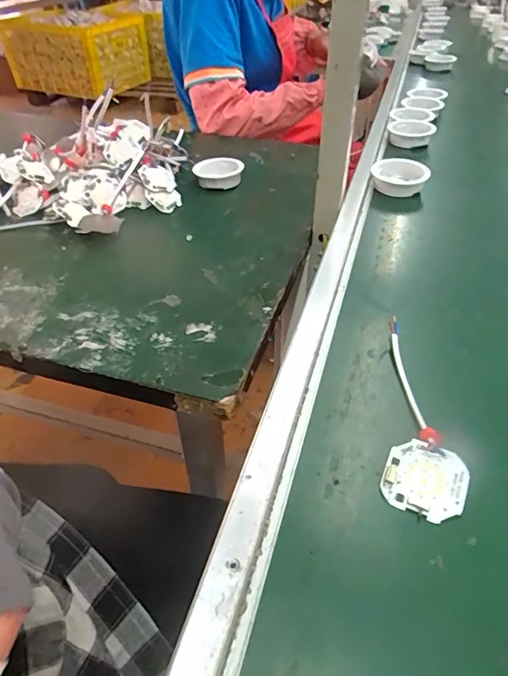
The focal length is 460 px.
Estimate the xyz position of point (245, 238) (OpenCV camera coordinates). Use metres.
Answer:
(-0.010, -0.120, 0.562)

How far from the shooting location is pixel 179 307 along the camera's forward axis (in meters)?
0.465

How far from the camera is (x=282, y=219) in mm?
590

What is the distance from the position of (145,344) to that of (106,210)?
0.243 m

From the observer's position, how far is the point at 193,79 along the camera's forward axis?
84.0cm

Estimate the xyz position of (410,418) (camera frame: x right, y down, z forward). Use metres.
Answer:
(0.110, 0.057, 0.327)

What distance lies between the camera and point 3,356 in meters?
0.422

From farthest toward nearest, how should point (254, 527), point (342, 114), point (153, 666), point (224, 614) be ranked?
point (342, 114)
point (153, 666)
point (254, 527)
point (224, 614)

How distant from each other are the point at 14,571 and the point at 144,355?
23.2 cm

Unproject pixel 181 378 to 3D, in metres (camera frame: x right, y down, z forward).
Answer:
(-0.061, 0.034, 0.391)

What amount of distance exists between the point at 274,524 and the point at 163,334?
220 millimetres

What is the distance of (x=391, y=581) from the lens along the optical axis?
685mm

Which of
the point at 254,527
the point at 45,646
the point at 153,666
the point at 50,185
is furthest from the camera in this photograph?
the point at 50,185

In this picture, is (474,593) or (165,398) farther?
(474,593)

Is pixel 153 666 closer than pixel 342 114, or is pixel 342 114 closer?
pixel 153 666

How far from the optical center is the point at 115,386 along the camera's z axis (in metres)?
0.403

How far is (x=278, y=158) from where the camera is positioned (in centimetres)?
77.7

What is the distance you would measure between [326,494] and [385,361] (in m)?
0.131

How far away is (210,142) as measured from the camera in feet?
2.711

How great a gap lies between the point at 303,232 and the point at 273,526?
0.391 metres

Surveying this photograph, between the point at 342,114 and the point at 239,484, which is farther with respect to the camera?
the point at 342,114

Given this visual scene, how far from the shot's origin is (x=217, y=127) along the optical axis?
855 millimetres

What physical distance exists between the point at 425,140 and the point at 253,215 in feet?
1.056
